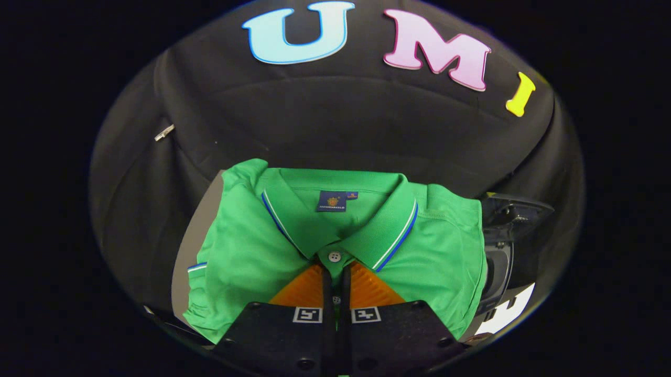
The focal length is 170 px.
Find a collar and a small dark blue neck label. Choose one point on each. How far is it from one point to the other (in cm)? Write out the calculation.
Collar: pixel (280, 199), depth ≈ 16.9 cm
Small dark blue neck label: pixel (332, 198), depth ≈ 18.5 cm
Offset across the image ≈ 5.2 cm
Depth offset = 18.5 - 16.9 = 1.6 cm
Total distance = √(offset across the image² + depth offset²) = √(5.2² + 1.6²) = 5.4 cm
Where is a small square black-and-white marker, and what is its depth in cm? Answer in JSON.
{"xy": [364, 314], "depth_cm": 6.2}
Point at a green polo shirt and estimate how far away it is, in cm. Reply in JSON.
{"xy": [434, 255], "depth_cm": 14.0}
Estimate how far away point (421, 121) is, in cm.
50.3
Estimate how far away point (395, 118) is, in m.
0.508
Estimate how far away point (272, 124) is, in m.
0.550
